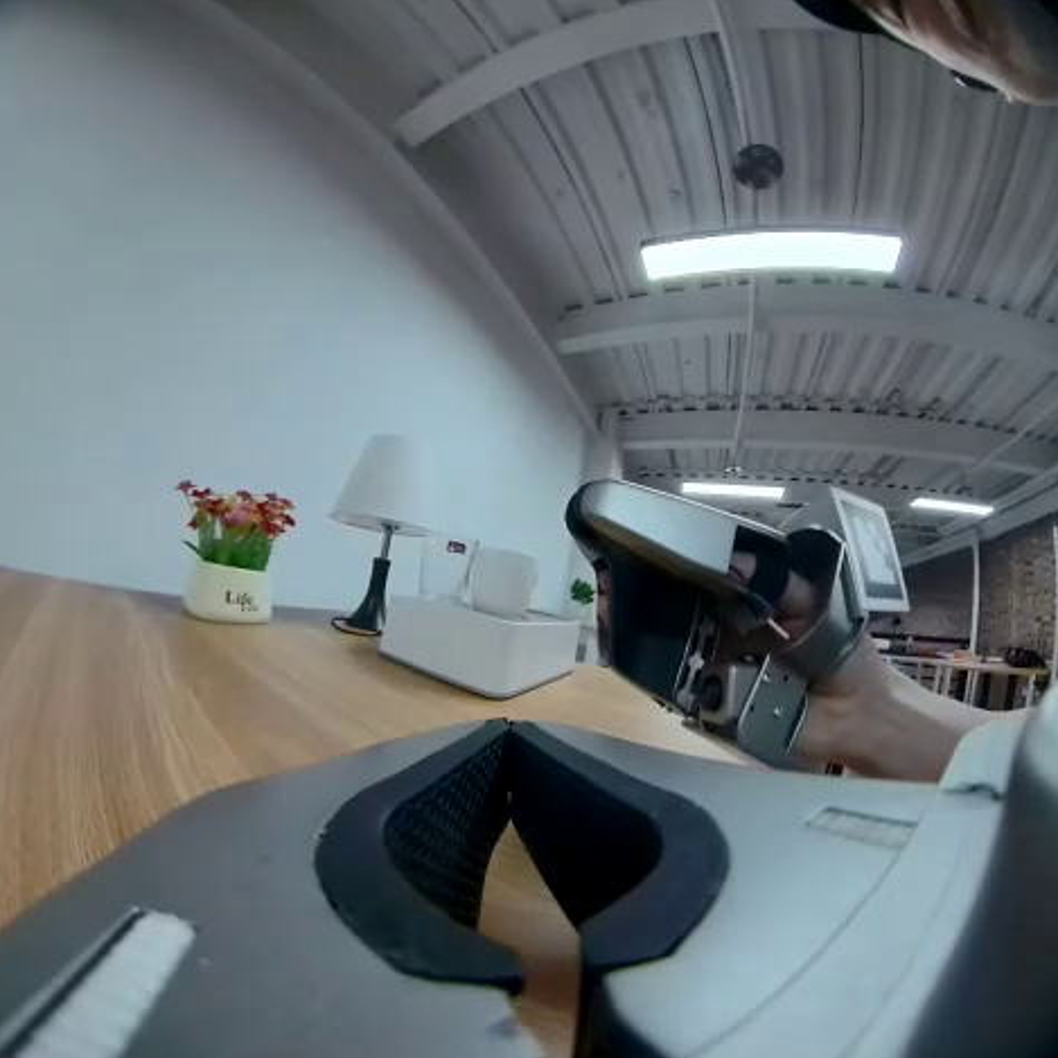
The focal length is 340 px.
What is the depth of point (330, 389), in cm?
105.8
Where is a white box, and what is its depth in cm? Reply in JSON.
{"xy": [481, 653], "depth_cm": 35.2}
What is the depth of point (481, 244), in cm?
145.0
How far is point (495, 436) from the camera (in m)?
1.89
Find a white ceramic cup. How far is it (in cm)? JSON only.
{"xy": [501, 576], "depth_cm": 38.7}
